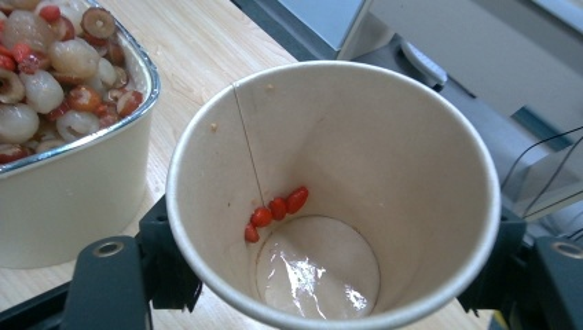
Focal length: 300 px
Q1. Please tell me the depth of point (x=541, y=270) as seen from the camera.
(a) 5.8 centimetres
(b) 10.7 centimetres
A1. a

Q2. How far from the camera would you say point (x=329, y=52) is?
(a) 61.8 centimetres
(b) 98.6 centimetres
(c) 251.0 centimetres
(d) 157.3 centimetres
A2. d

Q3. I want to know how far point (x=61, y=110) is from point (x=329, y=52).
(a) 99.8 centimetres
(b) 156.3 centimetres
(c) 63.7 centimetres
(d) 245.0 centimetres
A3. b

